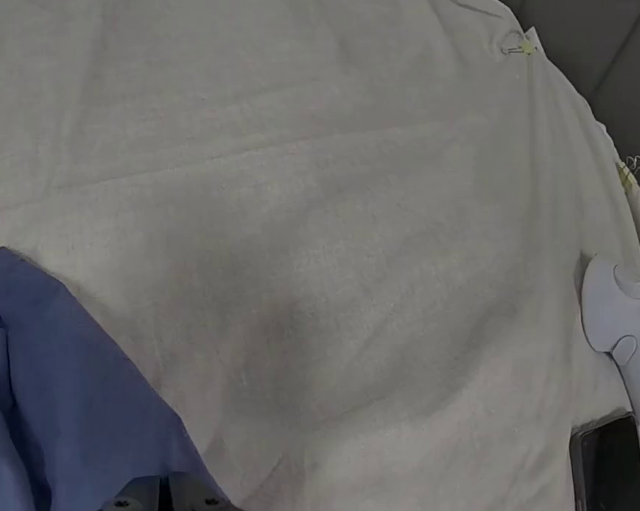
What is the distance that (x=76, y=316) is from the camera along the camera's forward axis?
168 millimetres

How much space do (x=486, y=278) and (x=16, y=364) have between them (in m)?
0.27

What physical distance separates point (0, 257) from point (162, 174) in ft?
0.35

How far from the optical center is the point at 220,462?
168 mm

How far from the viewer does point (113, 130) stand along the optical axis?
0.25 meters

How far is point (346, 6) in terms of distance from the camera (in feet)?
1.37

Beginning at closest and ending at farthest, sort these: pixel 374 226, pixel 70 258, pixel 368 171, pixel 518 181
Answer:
1. pixel 70 258
2. pixel 374 226
3. pixel 368 171
4. pixel 518 181

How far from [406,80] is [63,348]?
33.3 cm

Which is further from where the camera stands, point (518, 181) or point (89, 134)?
point (518, 181)

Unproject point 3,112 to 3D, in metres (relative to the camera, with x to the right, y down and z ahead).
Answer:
(-0.224, -0.117, 0.237)

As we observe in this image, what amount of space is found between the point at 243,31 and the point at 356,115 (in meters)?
0.14

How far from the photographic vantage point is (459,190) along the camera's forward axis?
29.2cm

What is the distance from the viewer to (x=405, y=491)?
0.19 m

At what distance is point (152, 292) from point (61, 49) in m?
0.26

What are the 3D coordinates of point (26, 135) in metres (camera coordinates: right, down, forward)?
(-0.192, -0.090, 0.230)

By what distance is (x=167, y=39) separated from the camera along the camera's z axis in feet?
1.05

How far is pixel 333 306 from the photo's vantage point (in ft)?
0.73

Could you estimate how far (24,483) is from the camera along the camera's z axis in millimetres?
121

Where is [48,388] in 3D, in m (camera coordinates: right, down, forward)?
(-0.116, 0.059, 0.148)

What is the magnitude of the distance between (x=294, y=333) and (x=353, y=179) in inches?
4.44

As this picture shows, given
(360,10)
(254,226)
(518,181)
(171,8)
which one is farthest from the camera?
(360,10)

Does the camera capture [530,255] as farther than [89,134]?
Yes

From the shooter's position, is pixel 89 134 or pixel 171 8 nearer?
pixel 89 134
